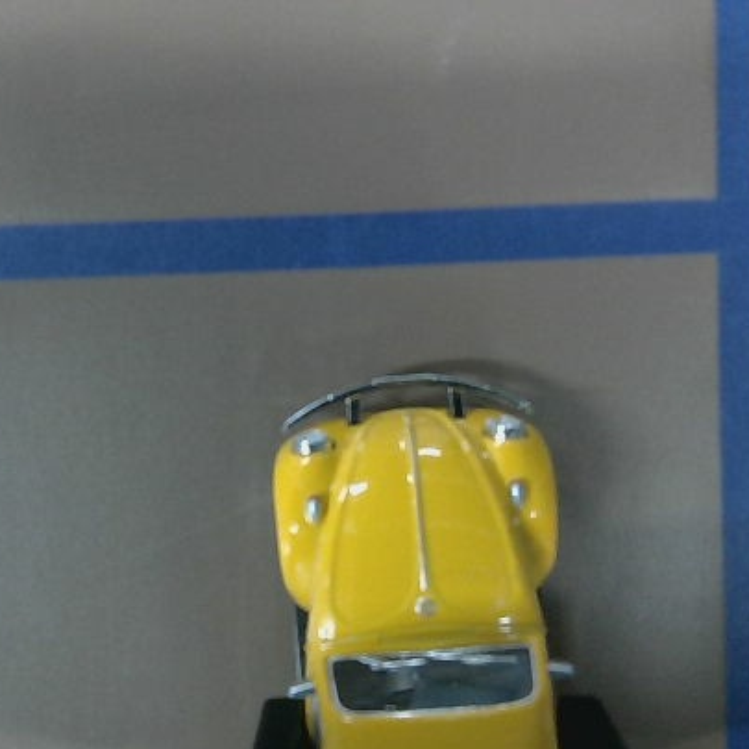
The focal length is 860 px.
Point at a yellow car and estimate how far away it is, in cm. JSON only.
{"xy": [417, 513], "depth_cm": 13.7}
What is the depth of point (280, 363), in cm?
16.3
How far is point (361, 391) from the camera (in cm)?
16.3
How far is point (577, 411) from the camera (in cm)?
16.4
